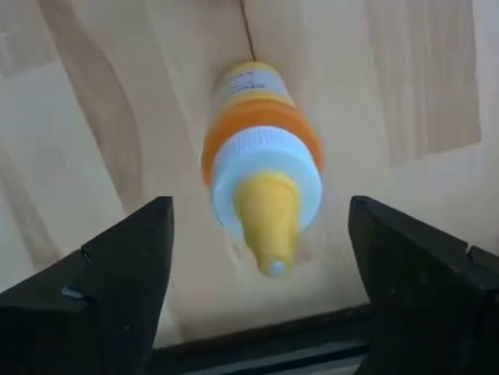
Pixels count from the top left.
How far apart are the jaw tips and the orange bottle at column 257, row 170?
22 millimetres.
